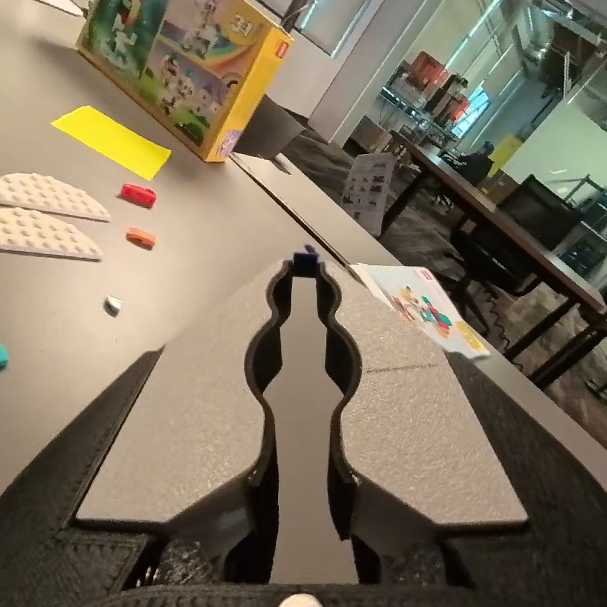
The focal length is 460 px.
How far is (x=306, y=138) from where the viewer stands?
492.6cm

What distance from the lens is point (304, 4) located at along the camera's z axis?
76.0 cm

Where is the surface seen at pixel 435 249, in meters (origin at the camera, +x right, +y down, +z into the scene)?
(1.305, -0.525, 4.487)

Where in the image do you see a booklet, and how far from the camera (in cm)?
(427,310), 49.2 cm

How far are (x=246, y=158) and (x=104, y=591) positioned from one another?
1.806ft

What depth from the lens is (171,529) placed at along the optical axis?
6.4cm

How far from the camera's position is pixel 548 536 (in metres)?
0.062

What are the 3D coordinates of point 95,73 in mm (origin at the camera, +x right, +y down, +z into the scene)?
(-214, -238, 478)

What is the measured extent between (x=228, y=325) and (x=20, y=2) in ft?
1.950

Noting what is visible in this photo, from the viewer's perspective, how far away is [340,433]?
77 millimetres

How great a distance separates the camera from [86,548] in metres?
0.061

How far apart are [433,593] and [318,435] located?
0.668 feet

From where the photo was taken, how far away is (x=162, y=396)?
85mm

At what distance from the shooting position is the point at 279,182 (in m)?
0.571

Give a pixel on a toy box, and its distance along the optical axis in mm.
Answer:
(173, 56), 452 mm

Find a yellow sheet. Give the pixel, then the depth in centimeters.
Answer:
[111, 141], 37.8 centimeters

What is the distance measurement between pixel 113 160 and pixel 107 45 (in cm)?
20.6
